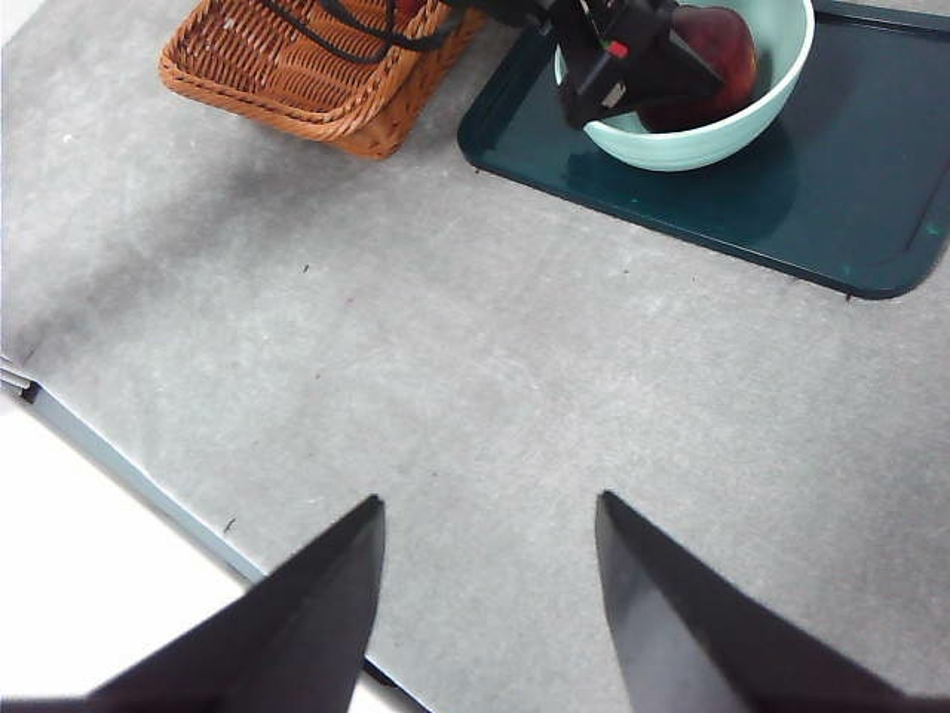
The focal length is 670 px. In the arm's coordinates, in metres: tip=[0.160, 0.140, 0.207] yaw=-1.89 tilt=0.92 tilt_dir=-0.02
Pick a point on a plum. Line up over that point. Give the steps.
Plum: pixel (711, 45)
Going straight down, the gripper lands at: (644, 628)
Error right in the picture ≈ 0.067 m
Error up in the picture ≈ 0.244 m
Picture right, in the arm's axes = (cos(yaw), sin(yaw)) = (cos(-1.89), sin(-1.89)) = (-0.314, -0.949)
Picture up, in the arm's axes = (-sin(yaw), cos(yaw)) = (0.949, -0.314)
Move = error right * picture right + error up * picture up = 0.067 * (-0.314, -0.949) + 0.244 * (0.949, -0.314) = (0.211, -0.140) m
Goal = tip + move = (0.160, 0.140) + (0.211, -0.140) = (0.371, 0.000) m
Distance to move = sqrt(0.211^2 + (-0.140)^2) = 0.253 m
Lined up before the move (within 0.02 m)? 0.253 >= 0.02, so no
